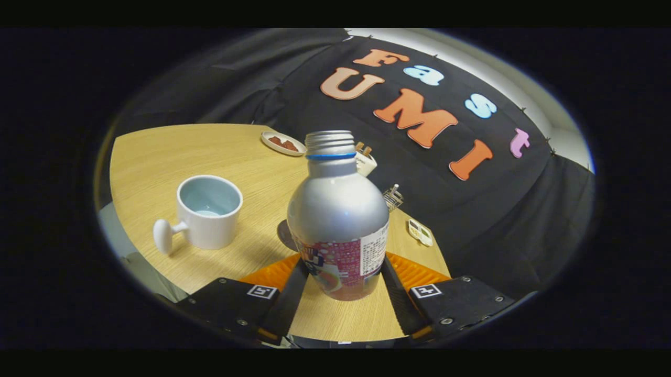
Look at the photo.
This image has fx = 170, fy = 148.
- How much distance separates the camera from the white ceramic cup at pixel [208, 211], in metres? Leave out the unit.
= 0.198
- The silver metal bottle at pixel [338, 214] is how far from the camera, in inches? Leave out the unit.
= 3.6
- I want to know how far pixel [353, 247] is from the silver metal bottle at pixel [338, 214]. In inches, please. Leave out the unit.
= 1.0
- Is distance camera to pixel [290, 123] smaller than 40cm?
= no
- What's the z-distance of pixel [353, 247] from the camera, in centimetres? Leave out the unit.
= 9.6
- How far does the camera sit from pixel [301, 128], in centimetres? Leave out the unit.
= 91.3
